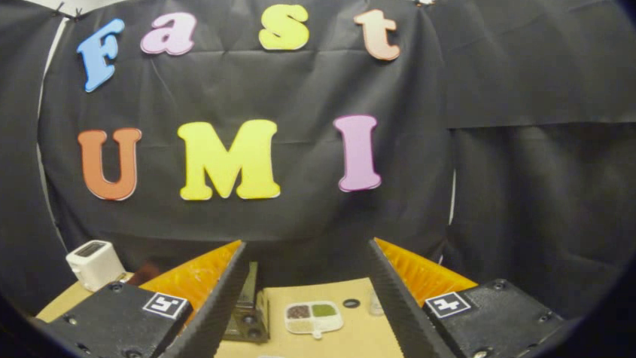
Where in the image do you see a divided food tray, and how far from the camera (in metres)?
[314,317], 0.612 metres

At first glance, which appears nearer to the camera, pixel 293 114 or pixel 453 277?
pixel 453 277

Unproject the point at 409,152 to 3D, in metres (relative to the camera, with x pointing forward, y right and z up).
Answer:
(0.873, 0.347, 0.107)

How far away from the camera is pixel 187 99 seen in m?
0.736

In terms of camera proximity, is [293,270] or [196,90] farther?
[293,270]

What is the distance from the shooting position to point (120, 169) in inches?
27.27

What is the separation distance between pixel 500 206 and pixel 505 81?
483 mm

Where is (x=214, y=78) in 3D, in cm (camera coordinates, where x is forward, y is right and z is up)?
(74.5, -37.4, 40.7)

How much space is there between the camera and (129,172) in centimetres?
70.7

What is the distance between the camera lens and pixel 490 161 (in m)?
0.692

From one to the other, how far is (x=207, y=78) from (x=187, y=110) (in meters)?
0.151

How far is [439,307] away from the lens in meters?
0.068

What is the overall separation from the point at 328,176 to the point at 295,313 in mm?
551

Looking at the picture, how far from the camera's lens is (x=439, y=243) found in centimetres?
91.8

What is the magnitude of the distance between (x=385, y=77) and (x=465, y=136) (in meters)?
0.410

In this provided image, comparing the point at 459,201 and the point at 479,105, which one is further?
the point at 459,201

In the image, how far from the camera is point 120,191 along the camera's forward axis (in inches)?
27.44

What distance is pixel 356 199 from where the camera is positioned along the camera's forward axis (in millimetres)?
889
